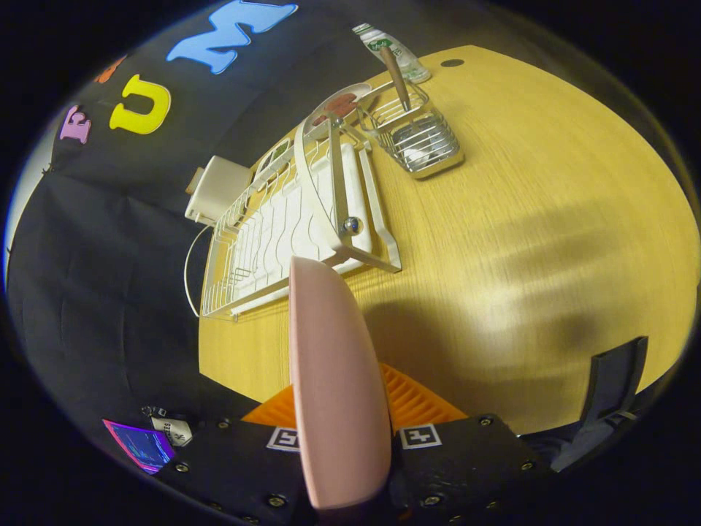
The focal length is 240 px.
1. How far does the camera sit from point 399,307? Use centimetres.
The camera is 22.1 centimetres from point 399,307.
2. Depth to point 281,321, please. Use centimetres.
The depth is 34.7 centimetres.
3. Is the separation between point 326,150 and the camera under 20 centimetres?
no
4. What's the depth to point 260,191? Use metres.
That's 0.585 metres.
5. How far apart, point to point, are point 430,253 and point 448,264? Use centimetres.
Looks like 2.3 centimetres.
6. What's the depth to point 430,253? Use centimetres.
Maybe 21.9 centimetres.
